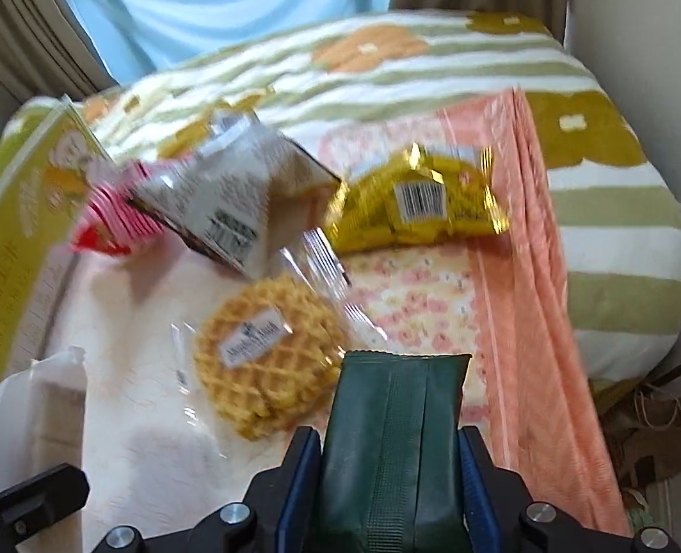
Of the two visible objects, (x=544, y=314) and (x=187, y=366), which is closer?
(x=544, y=314)

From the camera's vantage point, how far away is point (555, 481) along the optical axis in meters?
0.107

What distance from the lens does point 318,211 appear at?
28.9 cm

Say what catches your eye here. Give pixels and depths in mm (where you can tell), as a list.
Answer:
- dark green packet [396,466]: 98 mm
- grey triangular packet [230,202]: 230 mm
- wrapped waffle [268,364]: 195 mm
- flowered cloth [518,300]
- gold packet [415,202]: 236 mm
- striped cushion [606,197]: 428 mm

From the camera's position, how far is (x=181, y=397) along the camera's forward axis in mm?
224

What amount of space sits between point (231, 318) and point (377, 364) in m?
0.118

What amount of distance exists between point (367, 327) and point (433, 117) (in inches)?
8.72

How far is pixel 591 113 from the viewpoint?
1.771 ft

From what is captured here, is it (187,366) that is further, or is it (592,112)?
(592,112)

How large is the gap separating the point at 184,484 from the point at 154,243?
0.674ft

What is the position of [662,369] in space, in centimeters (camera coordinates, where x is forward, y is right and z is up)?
(45.8, 51.1, -12.8)

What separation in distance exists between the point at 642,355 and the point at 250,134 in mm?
505

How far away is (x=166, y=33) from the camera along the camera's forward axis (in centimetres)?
120.9

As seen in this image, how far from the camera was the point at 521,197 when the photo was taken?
19.5 cm

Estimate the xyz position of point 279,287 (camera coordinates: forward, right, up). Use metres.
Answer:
(0.220, -0.034, -0.006)

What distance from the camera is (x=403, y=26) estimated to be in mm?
892

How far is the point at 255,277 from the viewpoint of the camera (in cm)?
25.0

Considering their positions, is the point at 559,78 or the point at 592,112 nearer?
the point at 592,112
